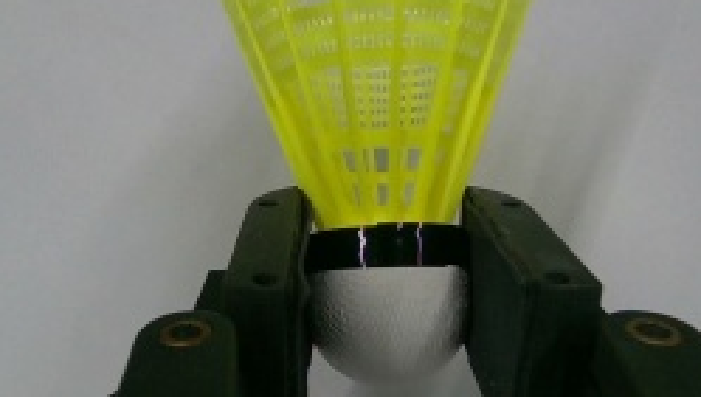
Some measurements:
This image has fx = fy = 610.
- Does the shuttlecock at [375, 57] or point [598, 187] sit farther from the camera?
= point [598, 187]
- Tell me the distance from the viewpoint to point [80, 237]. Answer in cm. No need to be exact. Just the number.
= 15
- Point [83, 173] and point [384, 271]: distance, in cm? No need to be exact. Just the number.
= 11
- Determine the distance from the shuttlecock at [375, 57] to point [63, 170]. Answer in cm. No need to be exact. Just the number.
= 12
